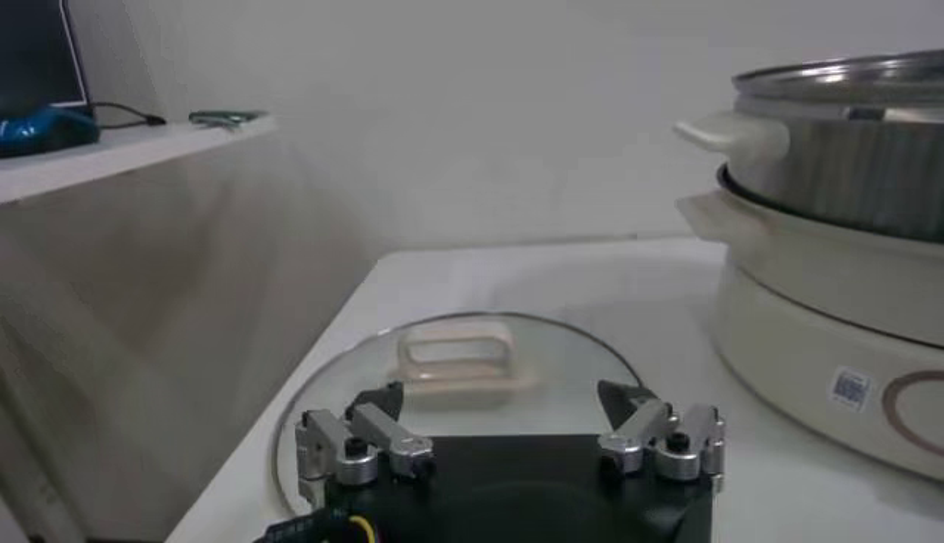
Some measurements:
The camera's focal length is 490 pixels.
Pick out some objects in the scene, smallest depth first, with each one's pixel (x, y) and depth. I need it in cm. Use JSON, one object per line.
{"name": "metal steamer pot", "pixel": [853, 143], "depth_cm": 24.4}
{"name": "white electric cooker", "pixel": [840, 329], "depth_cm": 27.8}
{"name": "glass lid", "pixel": [477, 374], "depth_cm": 35.7}
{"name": "blue computer mouse", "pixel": [49, 129], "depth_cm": 37.9}
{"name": "glass lid", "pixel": [916, 77], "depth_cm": 39.5}

